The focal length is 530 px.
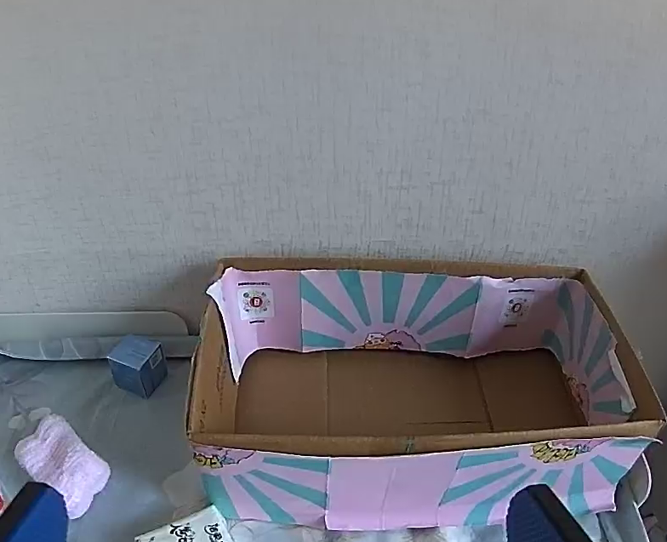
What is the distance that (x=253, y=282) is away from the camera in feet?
1.424

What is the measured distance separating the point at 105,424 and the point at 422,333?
0.293 metres

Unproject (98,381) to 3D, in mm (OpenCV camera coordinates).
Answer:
(-217, 100, 439)

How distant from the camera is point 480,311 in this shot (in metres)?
0.457

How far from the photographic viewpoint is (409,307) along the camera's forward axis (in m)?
0.454

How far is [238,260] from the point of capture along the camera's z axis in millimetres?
440

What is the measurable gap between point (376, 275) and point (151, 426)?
22.9 cm

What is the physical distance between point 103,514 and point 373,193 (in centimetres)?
32.6

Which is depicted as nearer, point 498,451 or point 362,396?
point 498,451

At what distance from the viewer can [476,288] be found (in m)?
0.446

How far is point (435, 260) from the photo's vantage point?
448 millimetres

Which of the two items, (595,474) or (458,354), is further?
(458,354)

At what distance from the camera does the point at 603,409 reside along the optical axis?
37.9 centimetres

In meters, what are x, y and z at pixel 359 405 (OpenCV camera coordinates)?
(0.023, 0.112, 0.427)

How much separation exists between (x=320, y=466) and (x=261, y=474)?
1.51 inches

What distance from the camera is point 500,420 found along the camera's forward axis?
1.381ft
